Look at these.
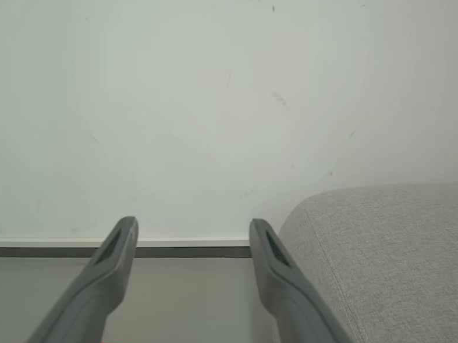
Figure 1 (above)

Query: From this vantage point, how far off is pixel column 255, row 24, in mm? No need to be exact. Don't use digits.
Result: Five hundred seventy-one millimetres
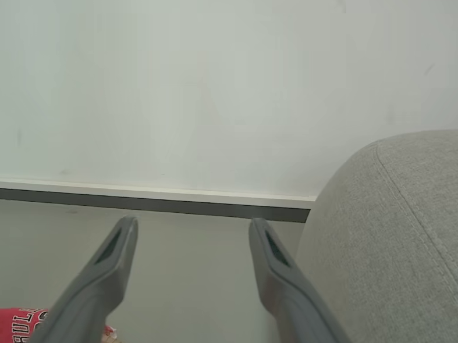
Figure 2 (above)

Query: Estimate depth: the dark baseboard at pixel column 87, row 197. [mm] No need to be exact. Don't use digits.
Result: Six hundred eighty-four millimetres
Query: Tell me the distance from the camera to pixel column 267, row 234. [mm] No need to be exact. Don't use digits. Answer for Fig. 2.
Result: Ninety-nine millimetres
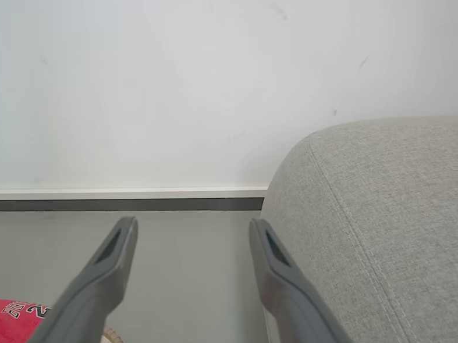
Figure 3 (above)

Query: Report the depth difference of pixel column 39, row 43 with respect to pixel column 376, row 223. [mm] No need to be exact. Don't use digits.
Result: Two hundred eighty-two millimetres
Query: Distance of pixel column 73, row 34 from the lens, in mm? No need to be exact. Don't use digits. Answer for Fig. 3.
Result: Five hundred three millimetres
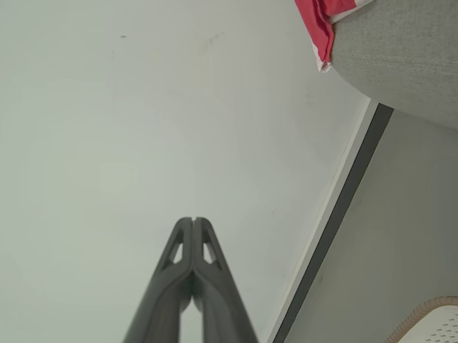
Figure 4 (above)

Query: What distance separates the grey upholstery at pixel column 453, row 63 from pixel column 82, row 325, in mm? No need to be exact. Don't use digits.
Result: One thousand seven millimetres
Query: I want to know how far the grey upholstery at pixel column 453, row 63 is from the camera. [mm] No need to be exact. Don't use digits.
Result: Two hundred eight millimetres
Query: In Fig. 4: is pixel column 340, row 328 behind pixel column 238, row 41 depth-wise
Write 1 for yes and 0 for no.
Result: 1
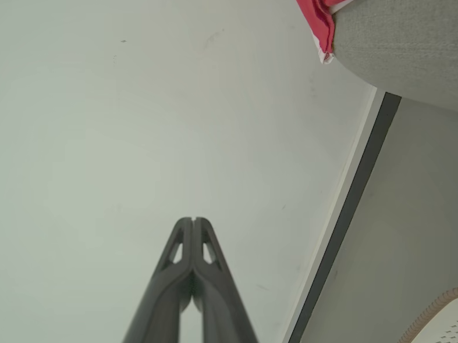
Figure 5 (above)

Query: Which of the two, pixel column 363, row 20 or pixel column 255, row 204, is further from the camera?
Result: Pixel column 255, row 204
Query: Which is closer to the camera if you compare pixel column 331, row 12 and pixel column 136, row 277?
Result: Pixel column 331, row 12
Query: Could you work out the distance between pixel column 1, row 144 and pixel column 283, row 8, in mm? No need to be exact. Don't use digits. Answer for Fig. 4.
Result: Six hundred thirty millimetres
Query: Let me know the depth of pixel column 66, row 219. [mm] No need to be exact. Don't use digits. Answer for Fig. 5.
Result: Six hundred fifty-four millimetres
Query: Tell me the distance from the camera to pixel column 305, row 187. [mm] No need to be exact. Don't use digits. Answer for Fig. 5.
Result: Seven hundred thirty-three millimetres
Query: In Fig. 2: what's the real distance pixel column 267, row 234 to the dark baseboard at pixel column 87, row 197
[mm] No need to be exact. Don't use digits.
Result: Six hundred ninety-five millimetres
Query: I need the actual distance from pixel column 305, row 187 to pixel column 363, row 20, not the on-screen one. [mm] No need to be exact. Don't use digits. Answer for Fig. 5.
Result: Four hundred eighty-six millimetres
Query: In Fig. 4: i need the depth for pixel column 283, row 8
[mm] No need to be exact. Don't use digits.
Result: Five hundred seventy-five millimetres
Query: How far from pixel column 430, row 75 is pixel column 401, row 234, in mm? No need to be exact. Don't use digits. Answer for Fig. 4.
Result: Four hundred seventy-seven millimetres
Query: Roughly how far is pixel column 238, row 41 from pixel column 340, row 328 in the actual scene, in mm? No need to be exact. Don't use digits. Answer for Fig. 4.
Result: Seven hundred twenty-four millimetres
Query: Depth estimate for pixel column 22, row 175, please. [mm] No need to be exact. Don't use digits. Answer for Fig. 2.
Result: Six hundred sixty-eight millimetres
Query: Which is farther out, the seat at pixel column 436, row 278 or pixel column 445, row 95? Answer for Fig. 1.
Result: Pixel column 445, row 95
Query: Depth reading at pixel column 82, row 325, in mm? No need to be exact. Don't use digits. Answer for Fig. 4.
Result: Seven hundred ninety-three millimetres
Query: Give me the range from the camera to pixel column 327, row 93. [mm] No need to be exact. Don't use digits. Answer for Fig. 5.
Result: Six hundred fifty-one millimetres
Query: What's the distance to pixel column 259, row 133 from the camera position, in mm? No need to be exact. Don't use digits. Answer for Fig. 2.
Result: Five hundred seventy millimetres
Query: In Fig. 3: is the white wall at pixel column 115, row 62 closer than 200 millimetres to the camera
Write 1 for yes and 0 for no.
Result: 0
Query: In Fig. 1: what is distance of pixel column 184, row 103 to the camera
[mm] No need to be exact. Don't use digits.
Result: Six hundred twenty-five millimetres
